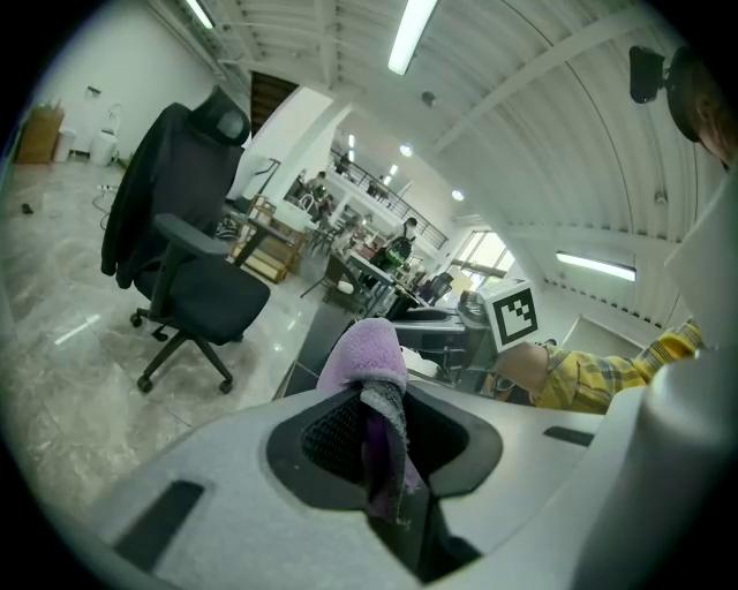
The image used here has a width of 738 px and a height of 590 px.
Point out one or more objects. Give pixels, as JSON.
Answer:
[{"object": "purple cloth", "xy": [367, 352]}]

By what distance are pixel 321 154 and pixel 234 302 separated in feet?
17.045

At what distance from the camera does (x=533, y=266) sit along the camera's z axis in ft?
10.189

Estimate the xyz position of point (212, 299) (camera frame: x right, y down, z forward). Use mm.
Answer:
(-630, 11, 533)

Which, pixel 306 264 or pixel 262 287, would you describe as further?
pixel 306 264

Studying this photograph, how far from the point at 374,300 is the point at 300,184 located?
99.50 inches

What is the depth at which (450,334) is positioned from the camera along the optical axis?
0.190 meters

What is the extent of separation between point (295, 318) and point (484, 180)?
3.252 m

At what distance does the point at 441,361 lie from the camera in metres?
0.215

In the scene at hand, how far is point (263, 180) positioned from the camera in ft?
7.613

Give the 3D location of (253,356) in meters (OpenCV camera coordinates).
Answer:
(-0.787, 0.390, 0.957)

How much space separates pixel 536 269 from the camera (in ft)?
10.286

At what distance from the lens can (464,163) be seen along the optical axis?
2121mm

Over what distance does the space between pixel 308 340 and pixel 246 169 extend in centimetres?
342.7

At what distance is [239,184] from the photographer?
214.3 cm

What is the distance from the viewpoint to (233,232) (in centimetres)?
195.1

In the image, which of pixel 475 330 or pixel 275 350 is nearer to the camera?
pixel 475 330

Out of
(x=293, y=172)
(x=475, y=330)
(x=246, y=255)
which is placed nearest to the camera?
(x=475, y=330)
